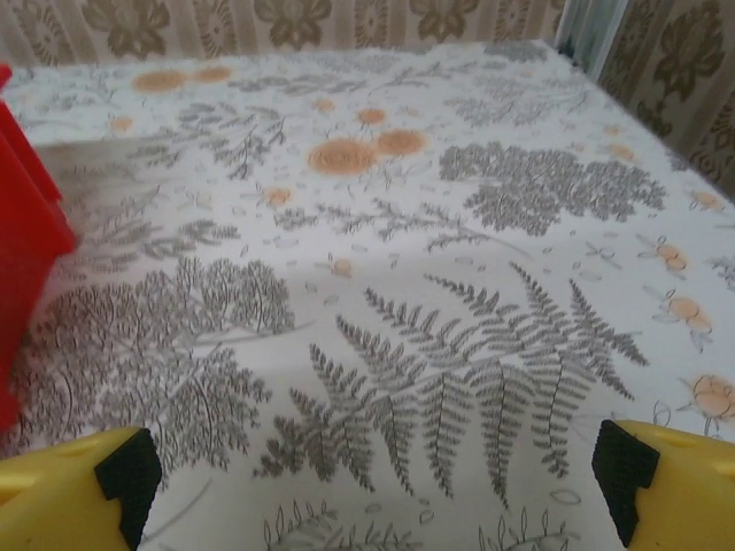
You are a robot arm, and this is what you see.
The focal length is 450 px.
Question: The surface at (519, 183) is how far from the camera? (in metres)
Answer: Roughly 0.263 m.

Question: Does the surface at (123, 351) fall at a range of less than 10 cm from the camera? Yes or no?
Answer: No.

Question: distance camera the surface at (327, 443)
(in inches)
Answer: Roughly 6.2 in.

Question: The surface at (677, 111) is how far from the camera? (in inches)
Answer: Roughly 14.5 in.

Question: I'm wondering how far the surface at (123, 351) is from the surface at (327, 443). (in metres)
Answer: Roughly 0.093 m.

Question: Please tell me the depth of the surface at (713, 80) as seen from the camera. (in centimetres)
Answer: Roughly 33.5 cm.

